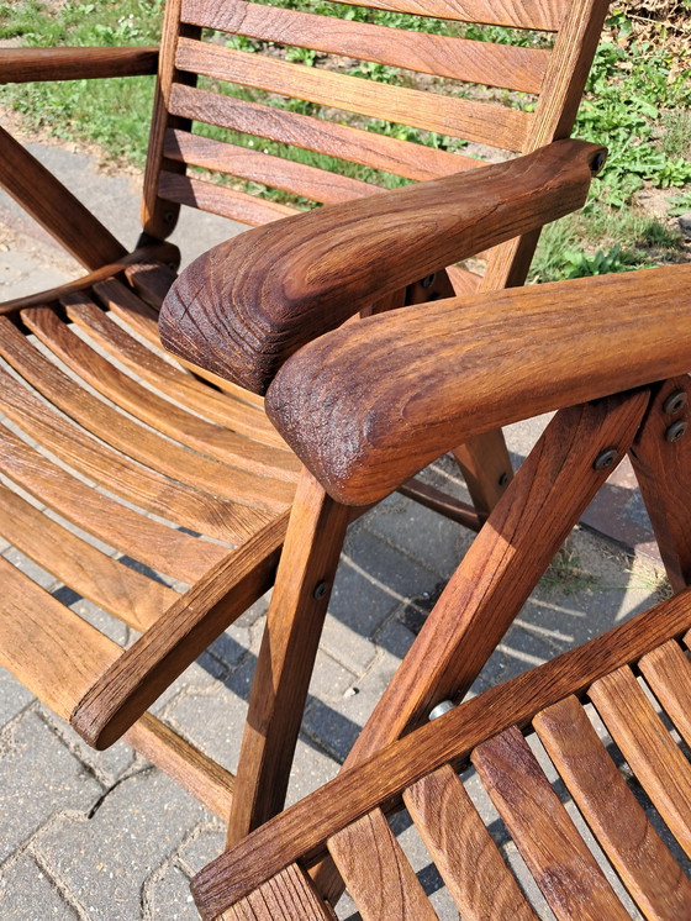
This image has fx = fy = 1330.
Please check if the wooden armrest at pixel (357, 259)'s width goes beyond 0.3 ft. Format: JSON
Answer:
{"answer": false}
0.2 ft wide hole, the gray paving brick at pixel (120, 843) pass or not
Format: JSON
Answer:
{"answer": false}
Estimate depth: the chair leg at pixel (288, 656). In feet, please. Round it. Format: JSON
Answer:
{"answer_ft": 4}
